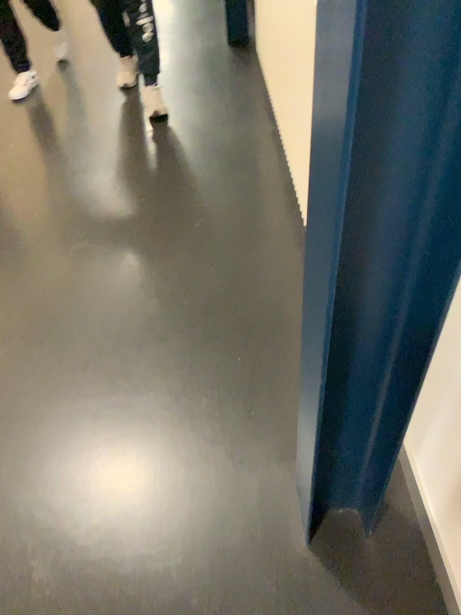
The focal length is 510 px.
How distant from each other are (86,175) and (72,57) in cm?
165

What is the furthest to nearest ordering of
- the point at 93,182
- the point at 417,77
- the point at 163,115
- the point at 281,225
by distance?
the point at 163,115
the point at 93,182
the point at 281,225
the point at 417,77

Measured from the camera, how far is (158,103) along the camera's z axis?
291 centimetres

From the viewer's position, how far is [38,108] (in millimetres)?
3107

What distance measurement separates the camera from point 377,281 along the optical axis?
69cm

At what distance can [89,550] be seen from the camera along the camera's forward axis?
4.10ft

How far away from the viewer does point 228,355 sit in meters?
1.64

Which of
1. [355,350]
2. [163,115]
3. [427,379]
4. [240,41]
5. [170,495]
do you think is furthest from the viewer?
[240,41]

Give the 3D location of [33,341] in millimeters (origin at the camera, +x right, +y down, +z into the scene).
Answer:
(-672, 138, 1749)

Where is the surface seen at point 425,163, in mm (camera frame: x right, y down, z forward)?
(215, -151, 560)

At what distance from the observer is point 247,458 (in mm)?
1382

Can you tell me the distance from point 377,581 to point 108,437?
2.58 feet

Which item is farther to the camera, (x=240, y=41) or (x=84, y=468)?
(x=240, y=41)

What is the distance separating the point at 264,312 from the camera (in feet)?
5.76

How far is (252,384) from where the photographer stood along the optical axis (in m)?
1.56

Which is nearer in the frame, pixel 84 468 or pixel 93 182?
pixel 84 468

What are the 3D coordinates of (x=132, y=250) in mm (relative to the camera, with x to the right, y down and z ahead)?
(-391, -205, 2045)

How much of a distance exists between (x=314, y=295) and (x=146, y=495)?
34.9 inches

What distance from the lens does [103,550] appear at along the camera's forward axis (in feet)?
4.09

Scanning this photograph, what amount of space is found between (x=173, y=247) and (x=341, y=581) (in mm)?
1314

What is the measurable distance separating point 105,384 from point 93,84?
95.0 inches

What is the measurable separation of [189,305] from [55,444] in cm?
64

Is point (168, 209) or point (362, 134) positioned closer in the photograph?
point (362, 134)
